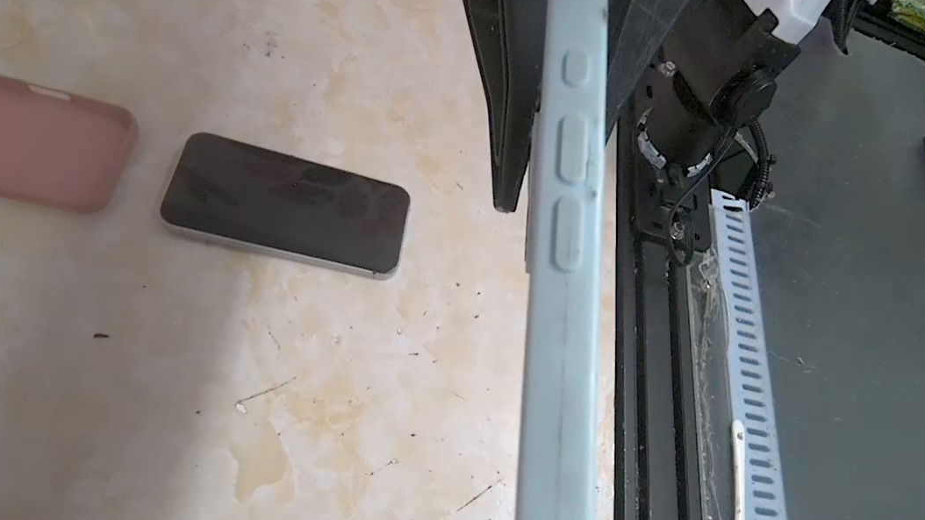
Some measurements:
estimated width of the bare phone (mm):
71
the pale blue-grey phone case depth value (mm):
81
